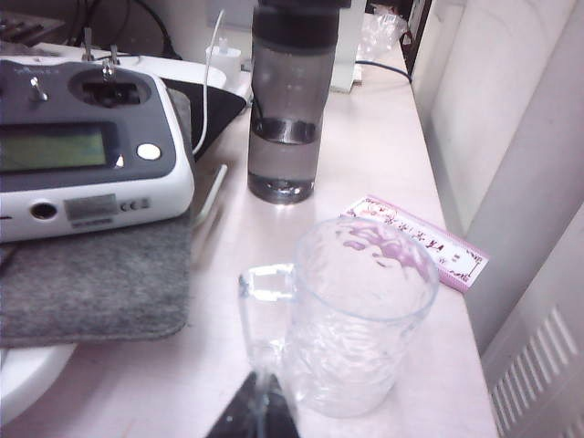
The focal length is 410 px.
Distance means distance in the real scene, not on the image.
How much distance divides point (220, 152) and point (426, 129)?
38.1 cm

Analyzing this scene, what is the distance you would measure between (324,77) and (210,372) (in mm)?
246

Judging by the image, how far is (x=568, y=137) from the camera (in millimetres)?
360

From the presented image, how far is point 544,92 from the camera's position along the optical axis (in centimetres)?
34.5

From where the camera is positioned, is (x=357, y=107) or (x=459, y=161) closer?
(x=459, y=161)

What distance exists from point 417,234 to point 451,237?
3.3 cm

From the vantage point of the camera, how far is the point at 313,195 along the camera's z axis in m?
0.432

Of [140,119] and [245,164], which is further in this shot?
[245,164]

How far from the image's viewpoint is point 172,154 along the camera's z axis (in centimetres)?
26.5

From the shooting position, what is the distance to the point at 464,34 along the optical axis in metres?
0.575

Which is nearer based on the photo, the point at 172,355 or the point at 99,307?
the point at 99,307

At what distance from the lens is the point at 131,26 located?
1.912 ft

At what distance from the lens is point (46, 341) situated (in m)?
0.202

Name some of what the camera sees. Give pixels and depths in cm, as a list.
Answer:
- tabletop [365,155]: 50.9 cm
- pink patterned card [452,251]: 37.5 cm
- grey-and-white remote controller [82,146]: 25.0 cm
- grey felt mat [100,283]: 22.5 cm
- smoky-grey bottle [287,109]: 35.6 cm

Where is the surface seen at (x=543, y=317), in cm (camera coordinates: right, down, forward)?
(23.4, 9.3, 39.9)

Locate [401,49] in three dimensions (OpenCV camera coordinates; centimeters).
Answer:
(21.5, -36.2, 88.2)

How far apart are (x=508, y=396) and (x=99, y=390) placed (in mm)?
399

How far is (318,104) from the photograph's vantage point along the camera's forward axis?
363 mm
